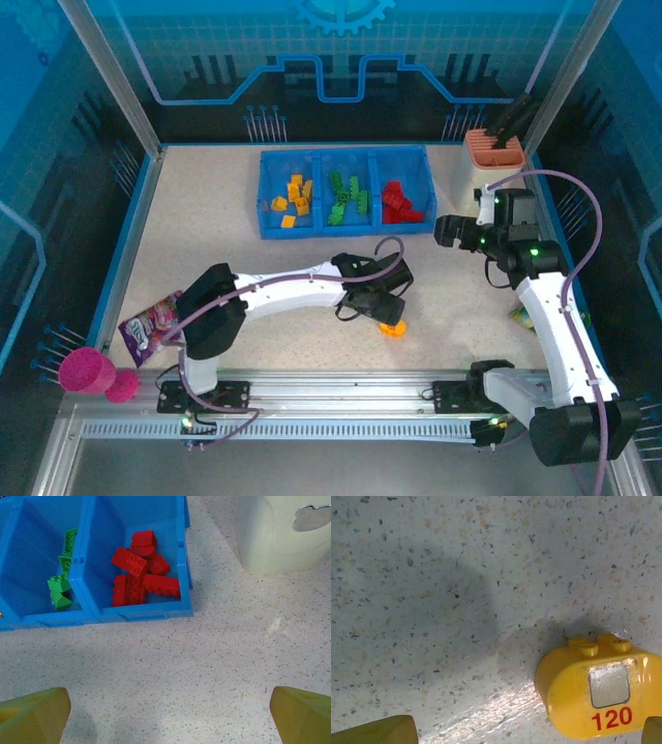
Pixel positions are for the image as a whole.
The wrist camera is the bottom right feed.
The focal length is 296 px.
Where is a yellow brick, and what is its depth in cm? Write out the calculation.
Location: (604, 697)
Endpoints: (598, 636), (613, 735)
Span in pixels = √((613 − 598)² + (735 − 636)²) = 100 px
True span ≈ 4.9 cm
Depth = focal length × true span / span in pixels = 296 × 4.9 / 100 = 14.5 cm
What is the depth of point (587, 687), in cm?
13.3
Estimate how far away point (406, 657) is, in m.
0.15
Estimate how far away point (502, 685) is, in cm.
15.9
